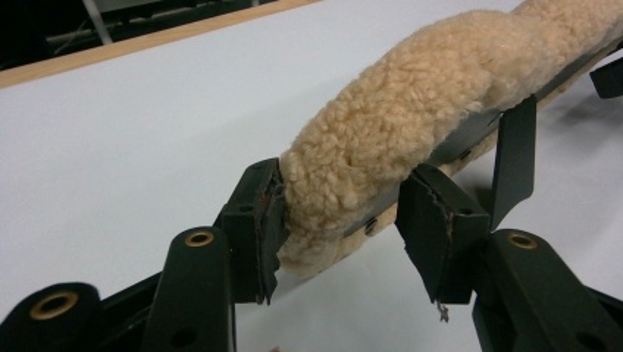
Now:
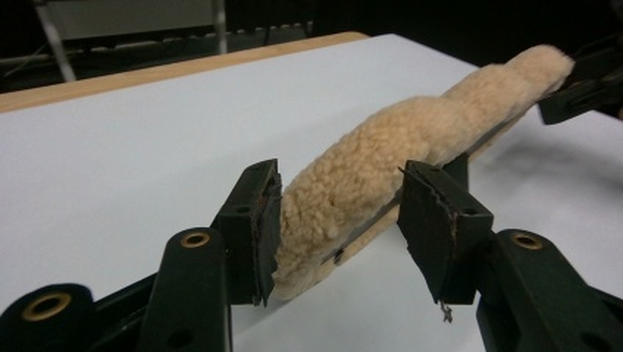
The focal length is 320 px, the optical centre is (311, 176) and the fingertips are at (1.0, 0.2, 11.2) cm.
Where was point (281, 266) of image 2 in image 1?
[288, 242]
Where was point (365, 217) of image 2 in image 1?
[394, 179]
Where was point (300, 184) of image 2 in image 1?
[307, 136]
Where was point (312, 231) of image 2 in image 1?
[323, 198]
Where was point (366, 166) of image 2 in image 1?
[397, 107]
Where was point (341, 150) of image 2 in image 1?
[362, 87]
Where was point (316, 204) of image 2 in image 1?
[328, 163]
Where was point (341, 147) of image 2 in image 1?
[362, 83]
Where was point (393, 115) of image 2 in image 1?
[436, 33]
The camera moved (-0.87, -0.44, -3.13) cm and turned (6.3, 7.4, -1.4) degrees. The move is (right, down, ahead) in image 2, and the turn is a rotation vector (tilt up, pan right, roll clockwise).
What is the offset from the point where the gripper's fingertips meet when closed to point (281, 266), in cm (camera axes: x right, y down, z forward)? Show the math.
In image 1: (288, 242)
Lens distortion: small
Without the rotation = (288, 242) rotated by (-6.3, -7.4, 1.4) degrees = (242, 280)
Disparity in x = 242 - 281 = -39 px
Pixels from centre = 242 - 311 = -69 px
Depth = (focal length * move right - pixels from centre * move ahead) / disparity = (320 * (-0.87) - (-69) * (-3.13)) / (-39) = (-278.4 - 215.97) / (-39) = -494.37 / (-39) = 12.7 cm
Right of the camera = (x - centre x) * depth / focal length = (281 - 311) * 12.7 / 320 = -1.2 cm
Down from the camera = (y - centre y) * depth / focal length = (266 - 176) * 12.7 / 320 = 3.6 cm
From the fingertips = (right, down, depth) - fingertips = (-1.2, 3.6, 12.7) - (1.0, 0.2, 11.2) = (-2.2, 3.4, 1.5) cm
Would the fingertips close on that exact spot? no
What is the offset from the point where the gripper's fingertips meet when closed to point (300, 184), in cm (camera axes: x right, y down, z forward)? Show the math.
In image 1: (307, 136)
Lens distortion: small
Without the rotation = (307, 136) rotated by (-6.3, -7.4, 1.4) degrees = (266, 171)
Disparity in x = 266 - 300 = -34 px
Pixels from centre = 266 - 311 = -45 px
Depth = (focal length * move right - pixels from centre * move ahead) / disparity = (320 * (-0.87) - (-45) * (-3.13)) / (-34) = (-278.4 - 140.85) / (-34) = -419.25 / (-34) = 12.3 cm
Right of the camera = (x - centre x) * depth / focal length = (300 - 311) * 12.3 / 320 = -0.4 cm
Down from the camera = (y - centre y) * depth / focal length = (184 - 176) * 12.3 / 320 = 0.3 cm
From the fingertips = (right, down, depth) - fingertips = (-0.4, 0.3, 12.3) - (1.0, 0.2, 11.2) = (-1.4, 0.1, 1.1) cm
Would the fingertips close on that exact spot? maybe
